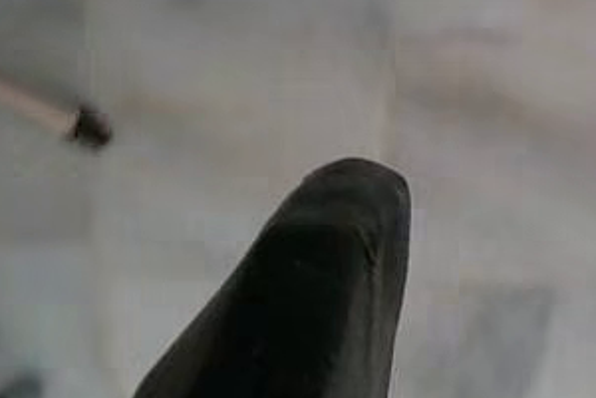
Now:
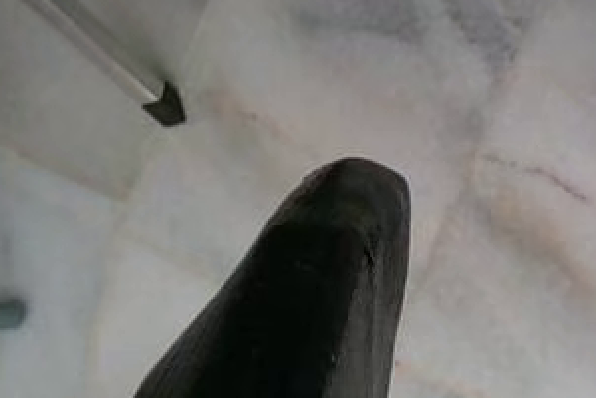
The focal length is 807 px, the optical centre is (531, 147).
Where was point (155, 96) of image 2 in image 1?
[71, 125]
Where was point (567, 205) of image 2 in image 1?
[496, 54]
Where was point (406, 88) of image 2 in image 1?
[301, 11]
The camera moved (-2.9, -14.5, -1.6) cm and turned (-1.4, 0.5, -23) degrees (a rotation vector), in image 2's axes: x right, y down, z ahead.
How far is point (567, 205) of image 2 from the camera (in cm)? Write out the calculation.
Same point in image 1: (496, 54)
Lens distortion: small
With the camera's turn undone = (496, 54) rotated by (1.4, -0.5, 23) degrees = (532, 27)
Disparity in y = 27 − 205 = -178 px
Pixels from centre = 27 − 147 = -120 px
Depth = (focal length × move down − pixels from centre × move ahead) / disparity = (807 × (-14.5) − (-120) × (-1.6)) / (-178) = (-11701.5 − 192) / (-178) = -11893.5 / (-178) = 66.8 cm
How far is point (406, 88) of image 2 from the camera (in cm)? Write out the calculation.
Same point in image 1: (301, 11)
Lens distortion: small
With the camera's turn undone = (301, 11) rotated by (1.4, -0.5, 23) degrees = (368, -90)
Disparity in y = -90 − 88 = -178 px
Pixels from centre = -90 − 147 = -237 px
Depth = (focal length × move down − pixels from centre × move ahead) / disparity = (807 × (-14.5) − (-237) × (-1.6)) / (-178) = (-11701.5 − 379.2) / (-178) = -12080.7 / (-178) = 67.9 cm
